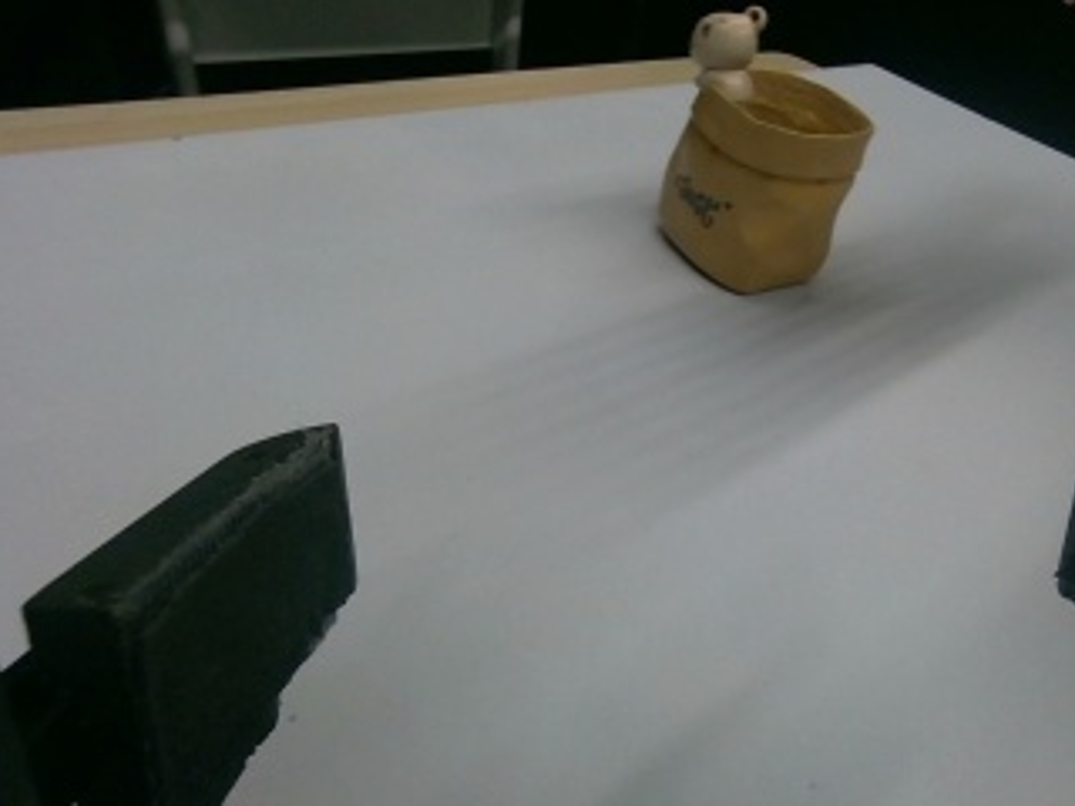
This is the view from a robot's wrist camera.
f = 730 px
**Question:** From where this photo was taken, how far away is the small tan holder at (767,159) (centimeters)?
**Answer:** 29.0

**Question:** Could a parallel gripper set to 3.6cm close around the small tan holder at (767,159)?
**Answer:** No

